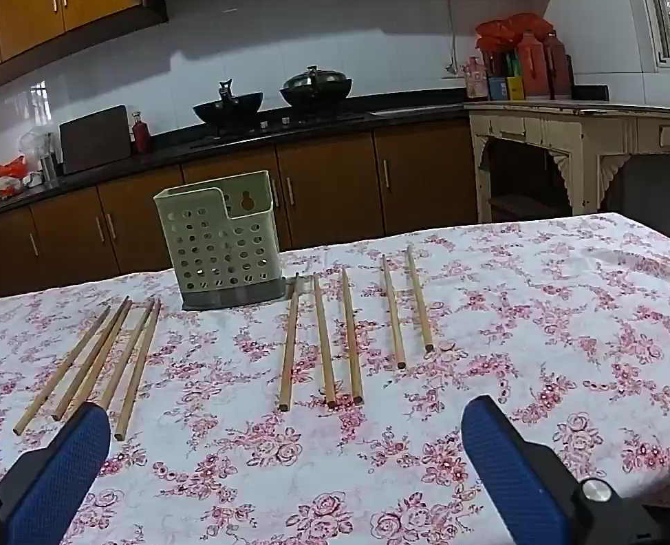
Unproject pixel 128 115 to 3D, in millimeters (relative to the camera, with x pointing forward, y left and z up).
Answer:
(1978, 1083, 857)

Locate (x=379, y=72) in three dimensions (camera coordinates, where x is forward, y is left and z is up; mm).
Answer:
(2042, -252, 1038)

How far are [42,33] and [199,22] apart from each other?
82.3cm

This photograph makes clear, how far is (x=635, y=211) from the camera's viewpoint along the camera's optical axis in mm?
1526

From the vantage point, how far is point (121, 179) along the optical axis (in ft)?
5.121

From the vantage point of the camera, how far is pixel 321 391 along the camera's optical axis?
1.081ft

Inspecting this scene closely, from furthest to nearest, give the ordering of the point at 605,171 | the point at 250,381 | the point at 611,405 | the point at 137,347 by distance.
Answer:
1. the point at 605,171
2. the point at 137,347
3. the point at 250,381
4. the point at 611,405

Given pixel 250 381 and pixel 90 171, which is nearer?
pixel 250 381

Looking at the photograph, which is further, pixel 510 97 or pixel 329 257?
pixel 510 97

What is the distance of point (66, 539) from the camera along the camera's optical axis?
7.42 inches

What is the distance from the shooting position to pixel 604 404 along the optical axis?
266mm

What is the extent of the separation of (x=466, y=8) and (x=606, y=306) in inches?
86.49

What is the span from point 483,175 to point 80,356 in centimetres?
156.5

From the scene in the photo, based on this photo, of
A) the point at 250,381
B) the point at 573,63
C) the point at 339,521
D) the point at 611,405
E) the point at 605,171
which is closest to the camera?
the point at 339,521

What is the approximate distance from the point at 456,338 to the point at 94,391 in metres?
0.348

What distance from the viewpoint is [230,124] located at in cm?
174.5

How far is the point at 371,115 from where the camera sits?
1.736 meters

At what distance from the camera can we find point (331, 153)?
162.1 centimetres

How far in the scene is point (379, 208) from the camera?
1.718 m

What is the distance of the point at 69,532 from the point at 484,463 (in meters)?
0.259

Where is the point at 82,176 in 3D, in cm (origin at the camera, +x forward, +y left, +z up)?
(164.4, 112.7, 44.5)

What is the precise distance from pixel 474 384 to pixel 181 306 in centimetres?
36.9

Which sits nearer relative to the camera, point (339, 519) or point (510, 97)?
point (339, 519)
